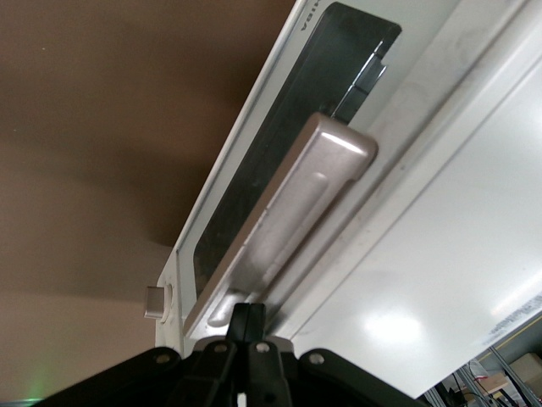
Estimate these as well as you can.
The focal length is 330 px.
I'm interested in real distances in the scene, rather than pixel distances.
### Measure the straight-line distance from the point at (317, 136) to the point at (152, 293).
Going straight from the point at (317, 136) to the point at (152, 293) covers 10.6 inches.

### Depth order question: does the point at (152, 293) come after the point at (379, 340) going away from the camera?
yes

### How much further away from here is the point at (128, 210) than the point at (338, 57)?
Along the optical axis, the point at (128, 210) is offset behind the point at (338, 57) by 6.3 inches.

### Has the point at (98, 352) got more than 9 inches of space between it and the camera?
yes

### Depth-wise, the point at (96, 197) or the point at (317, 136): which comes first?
The nearer to the camera, of the point at (96, 197) and the point at (317, 136), is the point at (317, 136).

